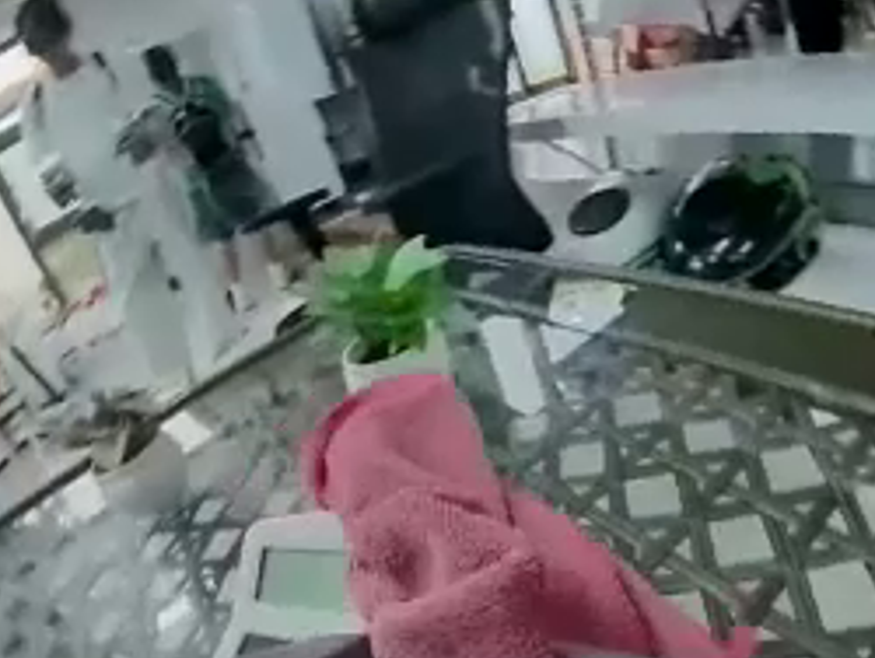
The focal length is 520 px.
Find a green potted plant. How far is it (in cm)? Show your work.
Position in the image: (379, 299)
Endpoints: (327, 325), (447, 298)
Apparent size = √((447 − 327)² + (325 − 298)²) = 123 px
True size ≈ 6.3 cm
Distance = focal length × true size / apparent size = 520 × 6.3 / 123 = 26.6 cm
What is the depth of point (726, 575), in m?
0.17
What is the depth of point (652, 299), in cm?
32.9
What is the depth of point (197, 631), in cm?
23.4
